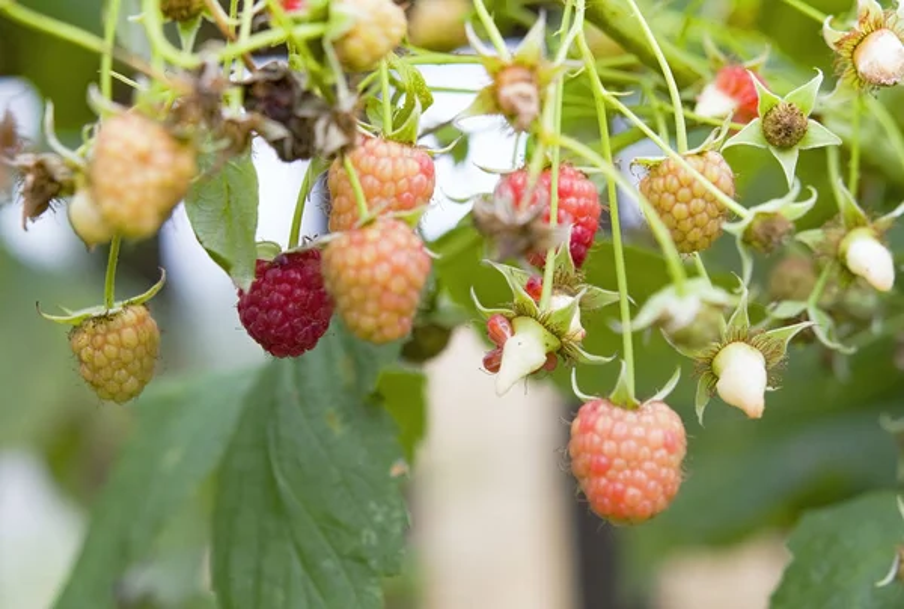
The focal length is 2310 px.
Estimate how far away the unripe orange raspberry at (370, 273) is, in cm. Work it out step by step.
Edge pixels: (379, 217), (379, 344)
Real span ≈ 2.0 cm
Span in pixels = 344 - 217 = 127 px
Depth = focal length · real span / span in pixels = 2310 · 2.0 / 127 = 36.4 cm
